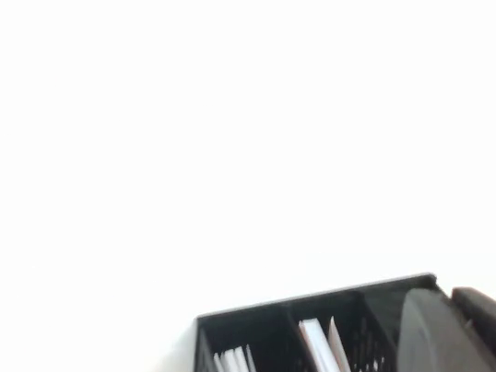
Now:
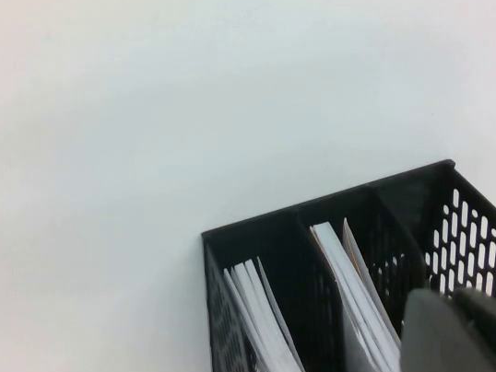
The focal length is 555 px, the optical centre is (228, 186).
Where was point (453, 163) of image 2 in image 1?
[434, 277]
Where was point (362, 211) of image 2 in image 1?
[348, 313]
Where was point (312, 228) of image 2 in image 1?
[302, 323]
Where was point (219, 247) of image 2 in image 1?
[213, 332]
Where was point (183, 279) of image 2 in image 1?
[173, 360]
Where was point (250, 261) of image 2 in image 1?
[240, 348]
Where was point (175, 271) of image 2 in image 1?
[167, 351]
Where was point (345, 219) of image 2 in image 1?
[332, 318]
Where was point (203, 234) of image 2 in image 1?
[199, 317]
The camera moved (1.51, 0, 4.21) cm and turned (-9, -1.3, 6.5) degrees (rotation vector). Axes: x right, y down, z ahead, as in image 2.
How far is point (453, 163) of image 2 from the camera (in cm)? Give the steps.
Match in image 1: (434, 277)
Lens distortion: small
With the camera's turn undone = (434, 277) rotated by (9, 1.3, -6.5) degrees = (450, 165)
Shift in x = 450 - 453 = -3 px, too small to triangulate
Estimated depth ≈ 51.7 cm
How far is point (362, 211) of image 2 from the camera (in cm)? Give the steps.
Match in image 1: (348, 313)
Lens distortion: small
With the camera's turn undone = (348, 313) rotated by (9, 1.3, -6.5) degrees = (367, 210)
Shift in x = 367 - 362 = 5 px, too small to triangulate
Estimated depth ≈ 49.5 cm
